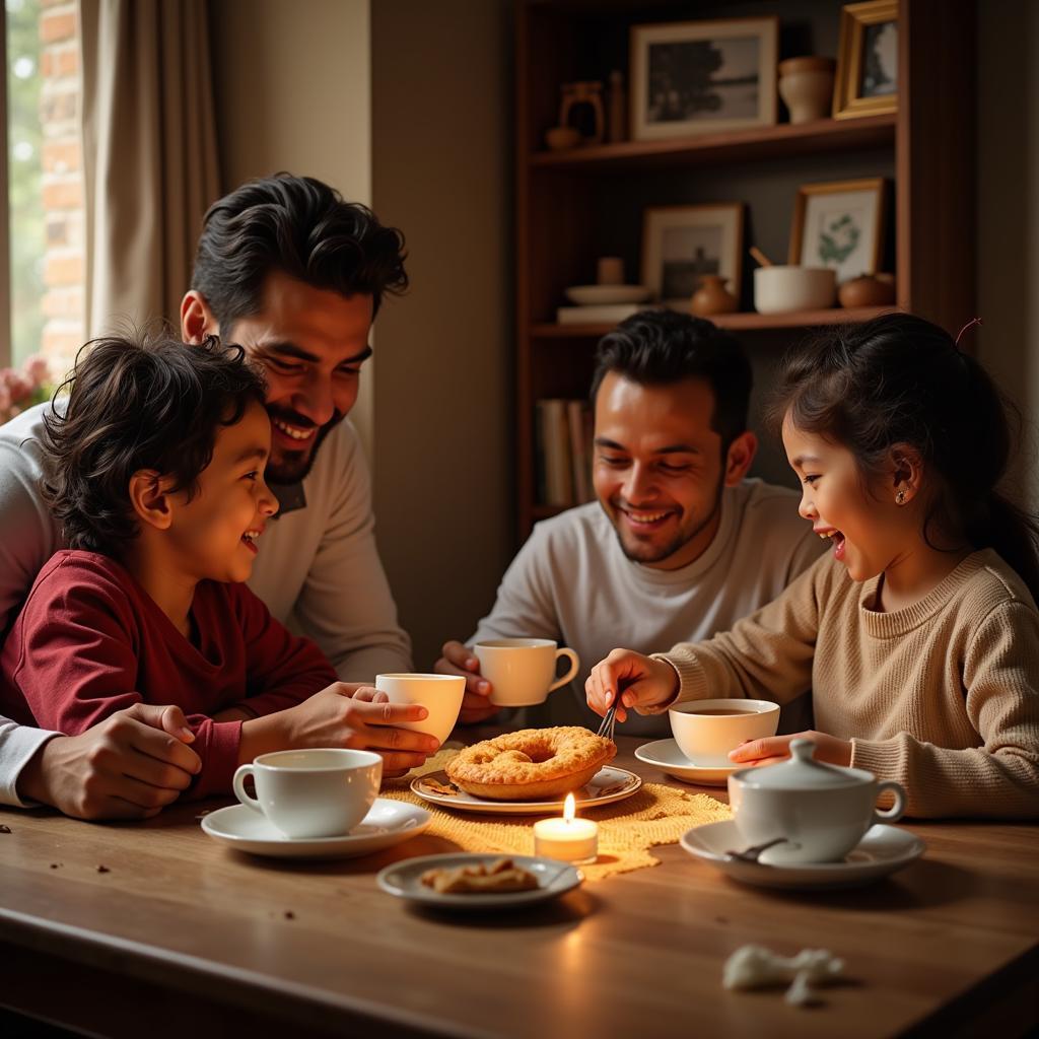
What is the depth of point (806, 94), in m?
3.213
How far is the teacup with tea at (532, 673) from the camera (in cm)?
196.9
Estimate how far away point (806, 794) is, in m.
1.232
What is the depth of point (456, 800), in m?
1.583
